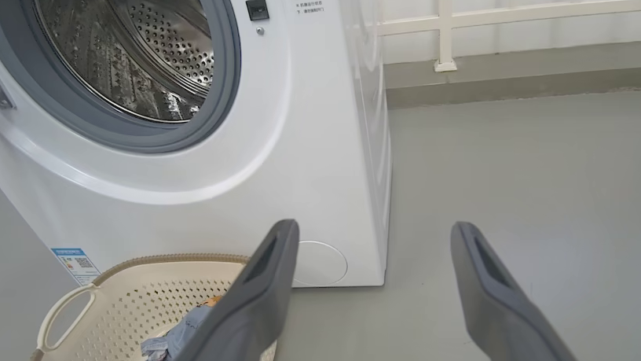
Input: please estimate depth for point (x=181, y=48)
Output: Looks like 69.3 cm.
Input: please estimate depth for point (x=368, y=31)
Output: Looks like 55.7 cm.
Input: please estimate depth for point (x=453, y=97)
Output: Looks like 111.6 cm.
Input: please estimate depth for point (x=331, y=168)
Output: Looks like 48.4 cm.
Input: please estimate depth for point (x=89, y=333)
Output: Looks like 56.7 cm.
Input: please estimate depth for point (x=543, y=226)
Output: Looks like 65.6 cm.
